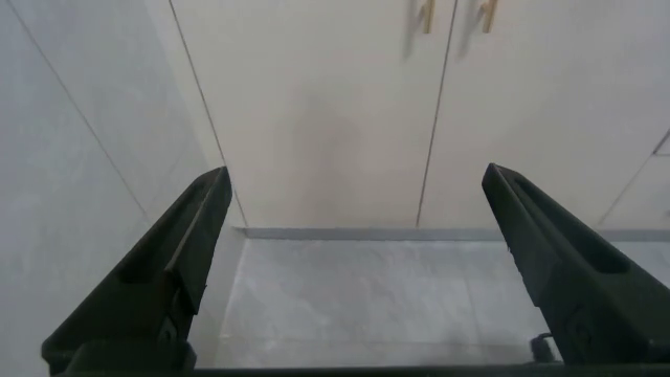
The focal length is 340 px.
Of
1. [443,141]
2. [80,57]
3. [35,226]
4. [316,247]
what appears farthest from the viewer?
[316,247]

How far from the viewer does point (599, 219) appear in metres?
0.78

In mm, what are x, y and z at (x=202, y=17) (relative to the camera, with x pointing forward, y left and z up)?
(494, 191, 252)

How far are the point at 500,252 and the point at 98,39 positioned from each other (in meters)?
0.94

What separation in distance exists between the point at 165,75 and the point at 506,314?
837 millimetres

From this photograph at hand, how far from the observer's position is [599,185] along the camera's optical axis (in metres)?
0.70

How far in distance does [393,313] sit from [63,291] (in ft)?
2.05

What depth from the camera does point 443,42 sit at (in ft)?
1.66

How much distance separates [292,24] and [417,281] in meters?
0.64

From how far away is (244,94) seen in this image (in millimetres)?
576

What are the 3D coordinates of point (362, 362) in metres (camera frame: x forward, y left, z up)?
(0.715, -0.061, -0.364)

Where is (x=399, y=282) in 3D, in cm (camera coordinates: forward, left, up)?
(83.9, -16.1, -22.6)

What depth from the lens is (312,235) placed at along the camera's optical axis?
92.5cm

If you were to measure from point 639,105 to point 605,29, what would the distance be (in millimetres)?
173

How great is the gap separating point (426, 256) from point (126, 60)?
76.2 centimetres

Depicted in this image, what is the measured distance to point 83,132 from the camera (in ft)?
1.33

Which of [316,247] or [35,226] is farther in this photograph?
[316,247]

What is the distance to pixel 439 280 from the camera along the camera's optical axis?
0.84 metres

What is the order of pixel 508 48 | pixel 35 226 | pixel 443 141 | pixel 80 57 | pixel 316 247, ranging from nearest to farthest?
pixel 35 226
pixel 80 57
pixel 508 48
pixel 443 141
pixel 316 247

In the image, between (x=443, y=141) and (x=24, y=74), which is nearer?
(x=24, y=74)

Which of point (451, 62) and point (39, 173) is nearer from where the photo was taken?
point (39, 173)

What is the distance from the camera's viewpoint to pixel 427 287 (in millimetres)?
827

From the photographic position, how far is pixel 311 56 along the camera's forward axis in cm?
52.7
